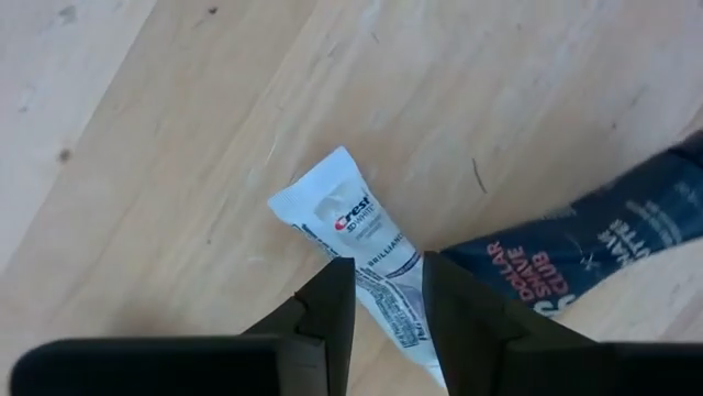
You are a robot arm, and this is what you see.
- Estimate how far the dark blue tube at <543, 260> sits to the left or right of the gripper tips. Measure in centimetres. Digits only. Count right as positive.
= 5.5
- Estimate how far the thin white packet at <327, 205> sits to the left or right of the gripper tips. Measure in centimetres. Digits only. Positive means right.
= -1.9
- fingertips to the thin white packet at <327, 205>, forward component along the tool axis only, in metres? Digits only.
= 0.020
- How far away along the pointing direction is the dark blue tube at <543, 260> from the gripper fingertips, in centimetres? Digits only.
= 1.1
